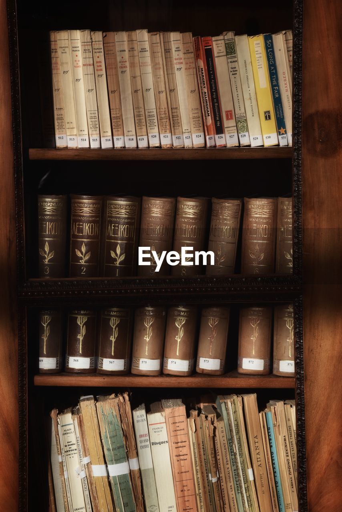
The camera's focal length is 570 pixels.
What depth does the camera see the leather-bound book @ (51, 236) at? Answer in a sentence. The camera depth at the leather-bound book @ (51, 236) is 36.1 in.
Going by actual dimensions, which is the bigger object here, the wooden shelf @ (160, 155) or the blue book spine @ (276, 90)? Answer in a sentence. In actual size, the bigger of the blue book spine @ (276, 90) and the wooden shelf @ (160, 155) is the wooden shelf.
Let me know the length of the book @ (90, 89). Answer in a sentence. Measured along its longest side, the book @ (90, 89) is about 7.4 in.
